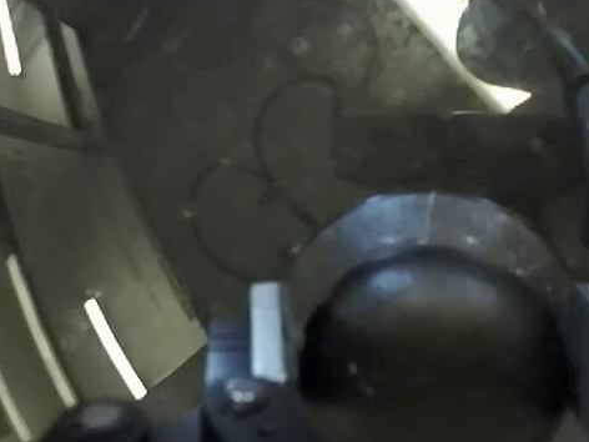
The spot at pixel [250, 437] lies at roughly five inches from the camera.
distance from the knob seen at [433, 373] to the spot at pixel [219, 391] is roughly two inches
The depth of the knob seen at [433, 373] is six inches.
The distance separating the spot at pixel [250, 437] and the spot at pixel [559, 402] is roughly three inches.
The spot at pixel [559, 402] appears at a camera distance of six inches.
